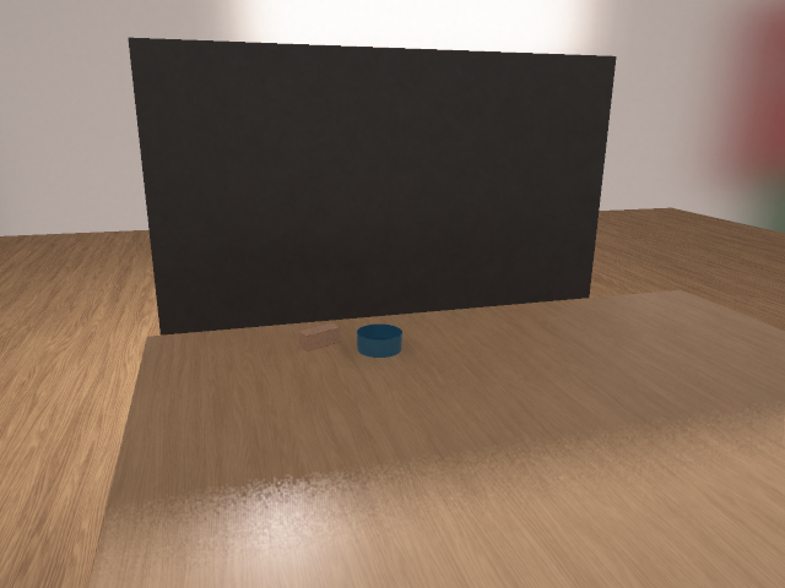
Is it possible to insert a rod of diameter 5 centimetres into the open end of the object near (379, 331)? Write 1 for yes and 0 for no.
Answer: 1
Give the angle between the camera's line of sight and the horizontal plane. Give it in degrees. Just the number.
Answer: 17
